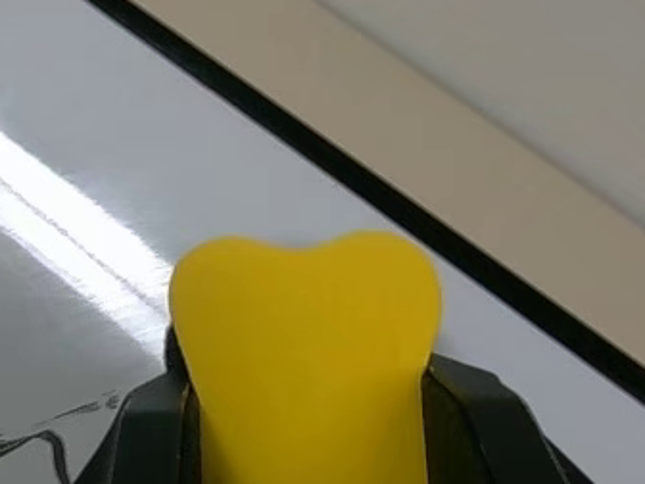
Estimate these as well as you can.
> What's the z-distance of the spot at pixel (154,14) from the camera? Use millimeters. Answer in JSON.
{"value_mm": 135}
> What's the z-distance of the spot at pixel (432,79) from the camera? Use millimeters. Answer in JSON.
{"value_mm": 140}
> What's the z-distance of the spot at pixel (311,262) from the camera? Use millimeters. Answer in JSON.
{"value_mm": 98}
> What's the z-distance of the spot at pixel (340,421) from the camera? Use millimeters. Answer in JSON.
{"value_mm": 90}
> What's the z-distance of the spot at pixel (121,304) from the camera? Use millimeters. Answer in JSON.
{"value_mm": 116}
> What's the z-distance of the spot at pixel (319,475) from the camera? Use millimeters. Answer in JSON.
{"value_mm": 87}
